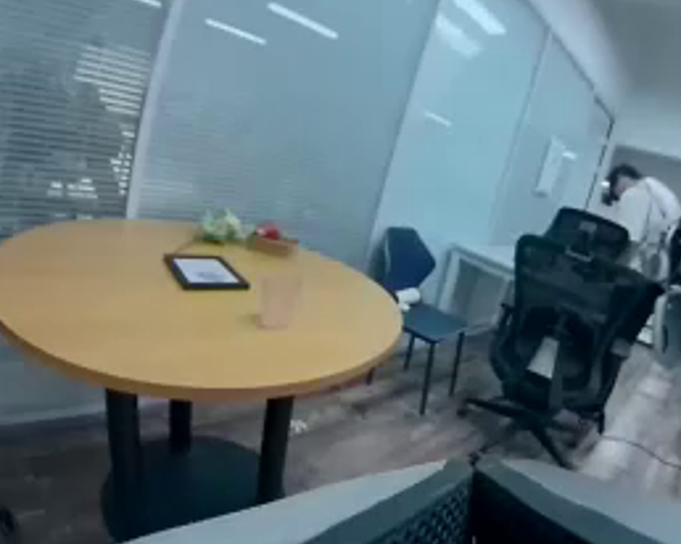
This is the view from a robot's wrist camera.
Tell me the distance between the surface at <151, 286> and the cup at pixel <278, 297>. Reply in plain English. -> The real-world distance between the surface at <151, 286> and the cup at pixel <278, 297> is approximately 0.30 m.
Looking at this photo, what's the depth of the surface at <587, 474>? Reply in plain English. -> The camera is separated from the surface at <587, 474> by 1.48 m.
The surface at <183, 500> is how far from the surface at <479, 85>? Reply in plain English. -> From the surface at <479, 85> to the surface at <183, 500> it is 2.33 m.
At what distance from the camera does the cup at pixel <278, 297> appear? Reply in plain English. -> The cup at pixel <278, 297> appears at a camera distance of 0.78 m.
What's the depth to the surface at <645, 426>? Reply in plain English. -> The surface at <645, 426> sits 1.88 m from the camera.
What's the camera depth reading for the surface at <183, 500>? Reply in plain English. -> The surface at <183, 500> sits 1.12 m from the camera.
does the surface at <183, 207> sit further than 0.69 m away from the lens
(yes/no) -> yes
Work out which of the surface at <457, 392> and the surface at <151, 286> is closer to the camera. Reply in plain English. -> In the depth comparison of the surface at <457, 392> and the surface at <151, 286>, the closer one is the surface at <151, 286>.
